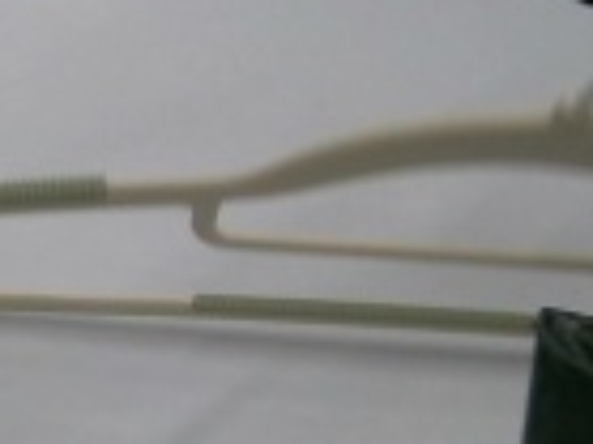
The depth gap between the surface at (x=66, y=403) and the farther surface at (x=351, y=228) is 9.6 cm.
The surface at (x=458, y=283) is at a depth of 35.5 cm.
In this image, the depth of the surface at (x=258, y=288) is roughly 33.6 cm.
The image puts the surface at (x=31, y=275) at a depth of 32.2 cm.
As far as I can tell, the surface at (x=428, y=424) is 29.6 cm from the camera.
The surface at (x=194, y=373) lies at roughly 29.6 cm from the camera.
